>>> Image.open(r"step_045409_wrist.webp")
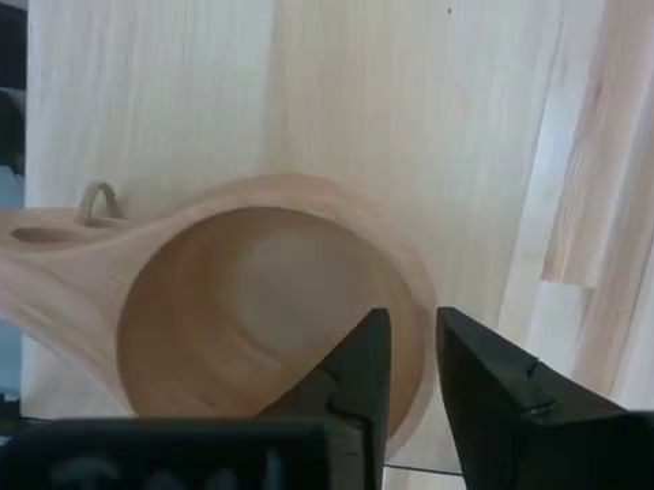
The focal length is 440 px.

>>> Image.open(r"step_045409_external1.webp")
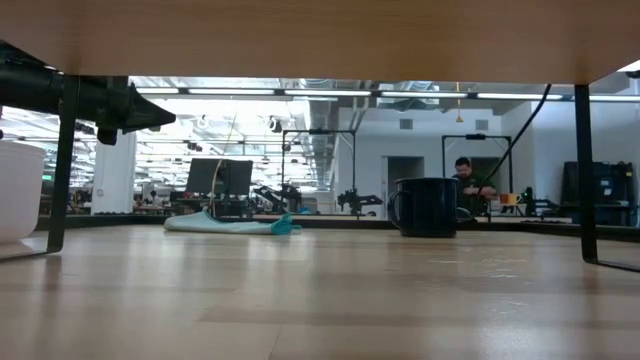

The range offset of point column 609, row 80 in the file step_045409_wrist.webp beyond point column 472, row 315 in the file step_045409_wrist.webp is 11.3 centimetres.
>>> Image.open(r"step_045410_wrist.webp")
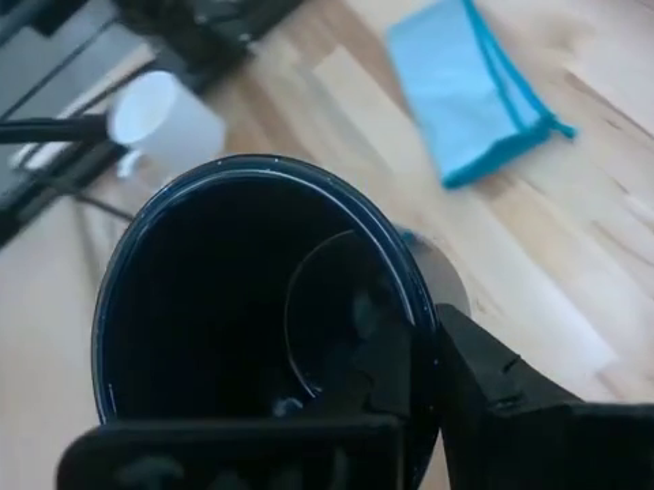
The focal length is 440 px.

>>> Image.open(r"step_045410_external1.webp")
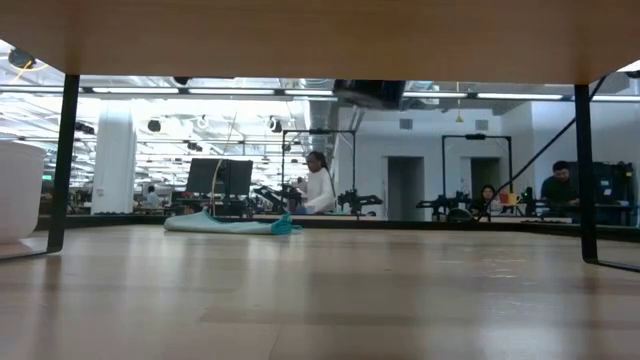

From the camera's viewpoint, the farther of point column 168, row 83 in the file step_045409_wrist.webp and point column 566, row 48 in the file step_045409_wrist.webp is point column 566, row 48 in the file step_045409_wrist.webp.
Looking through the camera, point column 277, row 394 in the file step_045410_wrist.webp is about 15.8 centimetres away.
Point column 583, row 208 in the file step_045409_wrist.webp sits 30.9 centimetres from the camera.
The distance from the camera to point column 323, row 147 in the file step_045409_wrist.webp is 17.1 centimetres.
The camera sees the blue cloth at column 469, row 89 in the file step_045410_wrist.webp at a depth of 38.8 centimetres.
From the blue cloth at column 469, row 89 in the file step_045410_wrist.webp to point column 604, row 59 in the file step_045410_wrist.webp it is 11.4 centimetres.
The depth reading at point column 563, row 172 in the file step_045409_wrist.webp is 30.5 centimetres.
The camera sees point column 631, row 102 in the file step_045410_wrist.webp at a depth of 33.1 centimetres.
